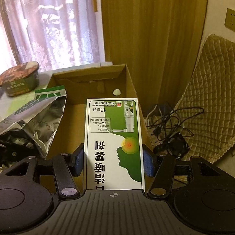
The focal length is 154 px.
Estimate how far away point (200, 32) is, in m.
0.60
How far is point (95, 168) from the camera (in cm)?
11.1
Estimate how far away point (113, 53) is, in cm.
65.0
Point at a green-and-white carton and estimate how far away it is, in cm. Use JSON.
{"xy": [114, 143], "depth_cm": 12.1}
